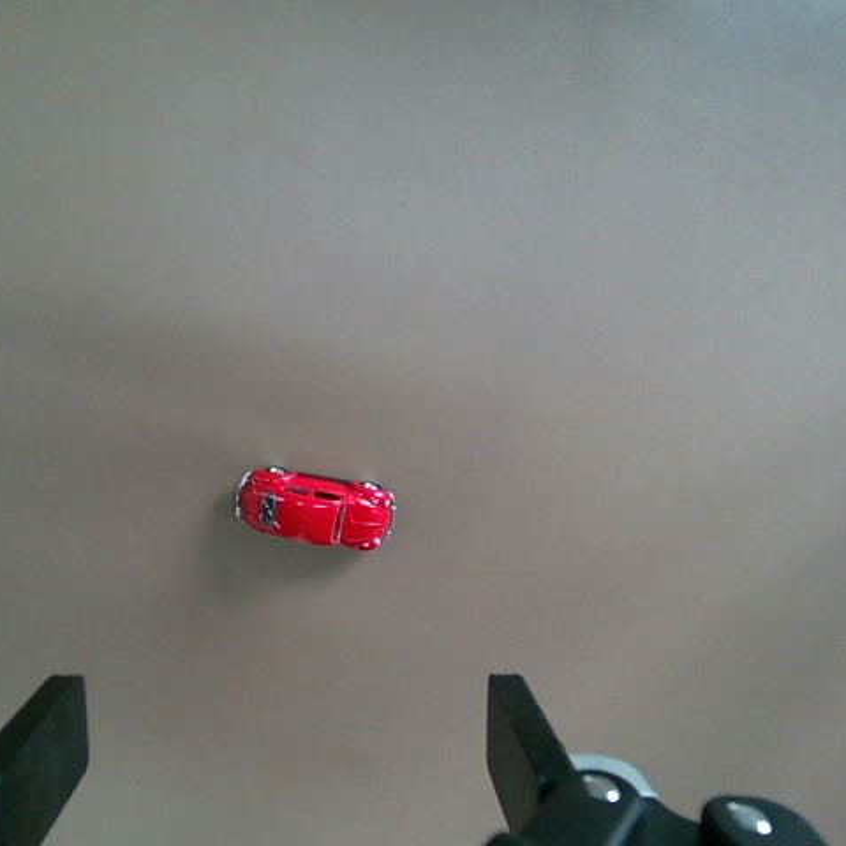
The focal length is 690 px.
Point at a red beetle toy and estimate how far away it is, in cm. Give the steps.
Location: (296, 506)
Edges: (236, 496), (391, 520)
Size in the image = √((391 − 236)² + (520 − 496)²) = 157 px
Actual size ≈ 11.0 cm
Distance from the camera = focal length × actual size / size in the image = 690 × 11.0 / 157 = 48.3 cm
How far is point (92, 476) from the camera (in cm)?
48.8
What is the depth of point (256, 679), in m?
0.53
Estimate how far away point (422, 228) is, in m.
0.46
